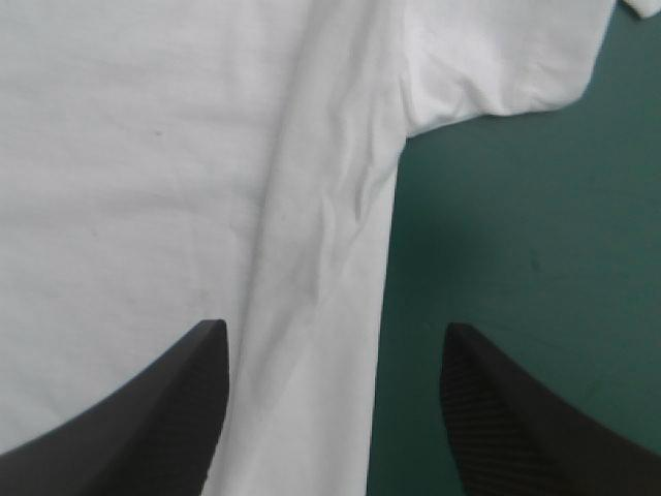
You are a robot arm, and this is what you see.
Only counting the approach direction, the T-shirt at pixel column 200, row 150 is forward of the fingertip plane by 3.9 in.
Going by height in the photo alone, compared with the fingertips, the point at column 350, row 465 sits lower.
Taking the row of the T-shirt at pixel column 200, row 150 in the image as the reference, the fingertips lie below it.
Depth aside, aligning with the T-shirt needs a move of 2.1 in to the left and 1.1 in up.
